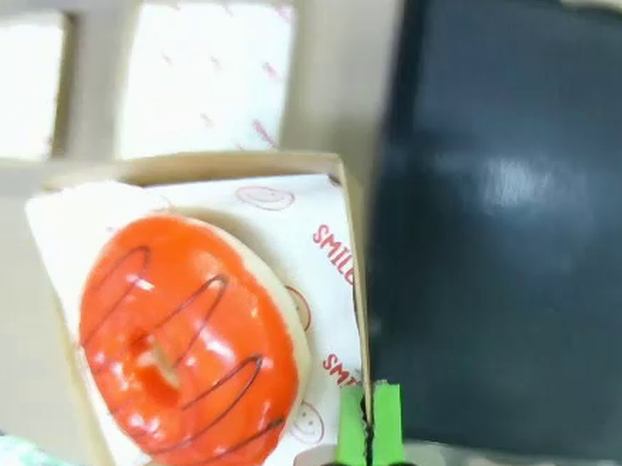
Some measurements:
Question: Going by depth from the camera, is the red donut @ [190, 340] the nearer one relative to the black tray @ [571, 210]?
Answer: yes

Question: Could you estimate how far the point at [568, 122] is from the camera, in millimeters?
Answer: 314

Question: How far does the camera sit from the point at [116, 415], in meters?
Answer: 0.149

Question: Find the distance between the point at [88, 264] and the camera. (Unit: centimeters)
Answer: 16.8

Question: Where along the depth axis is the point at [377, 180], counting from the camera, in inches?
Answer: 13.2

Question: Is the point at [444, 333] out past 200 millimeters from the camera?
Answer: yes

